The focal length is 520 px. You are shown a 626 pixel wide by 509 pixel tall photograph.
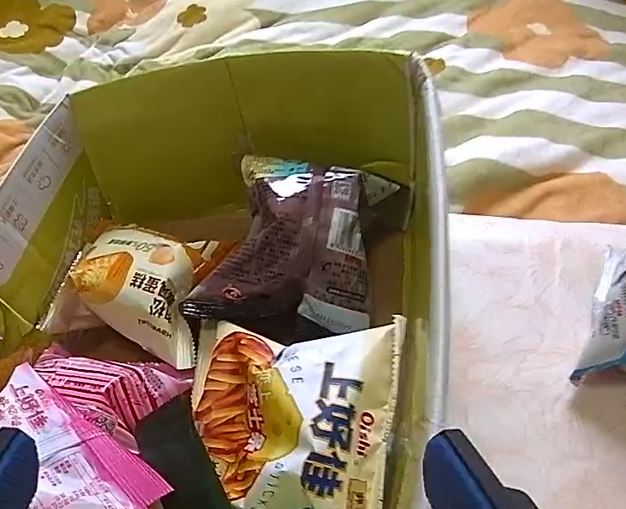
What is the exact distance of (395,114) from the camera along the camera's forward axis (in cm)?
30.4

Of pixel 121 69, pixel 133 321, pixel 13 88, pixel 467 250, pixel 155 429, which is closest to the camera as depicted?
pixel 155 429

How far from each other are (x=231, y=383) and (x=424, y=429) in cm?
12.5

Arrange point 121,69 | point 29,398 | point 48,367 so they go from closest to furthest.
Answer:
1. point 29,398
2. point 48,367
3. point 121,69

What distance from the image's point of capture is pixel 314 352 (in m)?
0.239

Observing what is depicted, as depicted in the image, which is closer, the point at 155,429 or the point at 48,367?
the point at 155,429

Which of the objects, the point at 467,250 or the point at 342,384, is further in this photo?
the point at 467,250

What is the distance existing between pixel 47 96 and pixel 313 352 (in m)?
0.888

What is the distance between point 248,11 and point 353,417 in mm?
942

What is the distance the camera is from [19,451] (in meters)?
0.093

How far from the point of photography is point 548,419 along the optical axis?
0.880 feet

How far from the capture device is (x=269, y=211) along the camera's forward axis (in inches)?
11.20

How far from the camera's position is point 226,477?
0.222 meters

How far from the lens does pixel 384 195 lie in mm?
320

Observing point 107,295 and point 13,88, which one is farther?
point 13,88

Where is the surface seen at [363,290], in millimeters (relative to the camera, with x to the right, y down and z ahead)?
(29, 20, 290)

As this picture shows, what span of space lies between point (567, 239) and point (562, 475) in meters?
0.172

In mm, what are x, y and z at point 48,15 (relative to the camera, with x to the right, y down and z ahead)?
(-587, -574, 989)

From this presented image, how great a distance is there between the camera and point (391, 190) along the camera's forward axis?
1.055 feet

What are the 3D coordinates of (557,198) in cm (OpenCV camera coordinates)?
(31.2, -7.4, 59.8)

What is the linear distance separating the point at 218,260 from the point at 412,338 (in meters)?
0.136

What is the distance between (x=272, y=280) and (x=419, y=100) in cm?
12.8

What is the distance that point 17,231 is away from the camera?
11.24 inches
